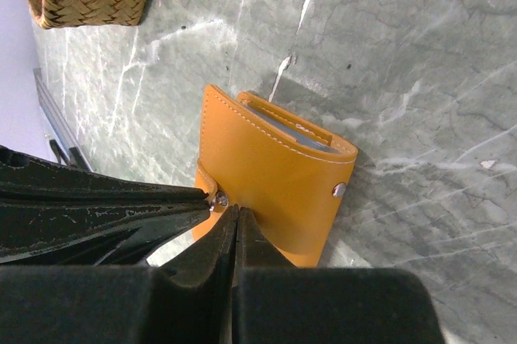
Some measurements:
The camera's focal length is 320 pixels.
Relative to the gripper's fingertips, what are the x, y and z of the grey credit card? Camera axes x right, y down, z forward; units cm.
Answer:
(3.4, -2.9, -2.5)
